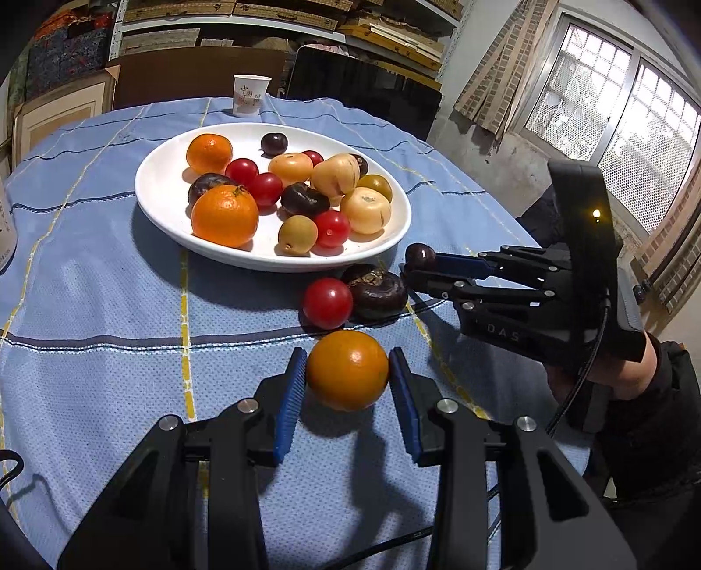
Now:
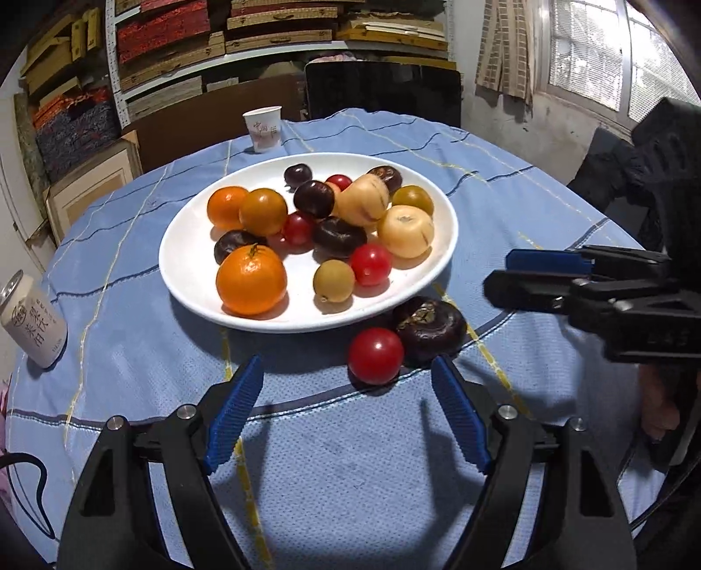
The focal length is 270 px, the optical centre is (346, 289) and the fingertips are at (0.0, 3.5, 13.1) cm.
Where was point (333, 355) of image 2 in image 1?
[288, 297]
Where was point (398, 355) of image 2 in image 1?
[348, 305]
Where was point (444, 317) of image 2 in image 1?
[390, 283]
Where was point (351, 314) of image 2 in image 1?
[313, 261]
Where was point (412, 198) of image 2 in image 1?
[376, 185]
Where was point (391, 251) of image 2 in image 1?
[350, 223]
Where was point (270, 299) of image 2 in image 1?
[241, 237]
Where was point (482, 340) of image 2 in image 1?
[417, 314]
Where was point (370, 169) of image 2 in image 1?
[341, 154]
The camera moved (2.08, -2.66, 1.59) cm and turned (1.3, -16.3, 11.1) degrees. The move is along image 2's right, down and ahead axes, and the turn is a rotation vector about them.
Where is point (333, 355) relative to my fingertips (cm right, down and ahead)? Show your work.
Match in image 1: (288, 297)
Lens distortion: small
Without the rotation = (288, 297) rotated by (-1.3, 16.3, -11.1) degrees = (368, 306)
Parallax in y = 306 - 355 = -49 px
Pixels from centre = 306 - 289 = 17 px
Depth = (focal length · move down - pixels from centre · move ahead) / parallax = (270 · (-2.66) - 17 · 1.59) / (-49) = (-718.2 - 27.03) / (-49) = -745.23 / (-49) = 15.2 cm
Right of the camera = (x - centre x) · depth / focal length = (333 - 346) · 15.2 / 270 = -0.7 cm
Down from the camera = (y - centre y) · depth / focal length = (355 - 289) · 15.2 / 270 = 3.7 cm
Offset = (right, down, depth) - fingertips = (-0.7, 3.7, 15.2) - (0.0, 3.5, 13.1) = (-0.7, 0.2, 2.1) cm
Would the fingertips close on that exact spot? no
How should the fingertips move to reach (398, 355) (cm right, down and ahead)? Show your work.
Match in image 1: (348, 305)
Lens distortion: small
Without the rotation = (348, 305) rotated by (-1.3, 16.3, -11.1) degrees = (431, 304)
Parallax in y = 304 - 355 = -51 px
Pixels from centre = 304 - 289 = 15 px
Depth = (focal length · move down - pixels from centre · move ahead) / parallax = (270 · (-2.66) - 15 · 1.59) / (-51) = (-718.2 - 23.85) / (-51) = -742.05 / (-51) = 14.5 cm
Right of the camera ≈ 2.9 cm
Down from the camera ≈ 3.7 cm
Offset = (right, down, depth) - fingertips = (2.9, 3.7, 14.5) - (0.0, 3.5, 13.1) = (2.9, 0.2, 1.4) cm
Would the fingertips close on that exact spot? maybe
